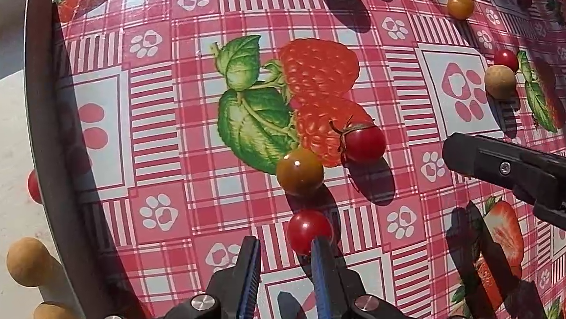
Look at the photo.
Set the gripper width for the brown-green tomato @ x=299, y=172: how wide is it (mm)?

22 mm

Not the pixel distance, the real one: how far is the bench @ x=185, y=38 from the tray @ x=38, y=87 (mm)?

87 mm

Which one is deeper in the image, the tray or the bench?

The bench

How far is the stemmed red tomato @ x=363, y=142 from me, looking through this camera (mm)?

144 mm

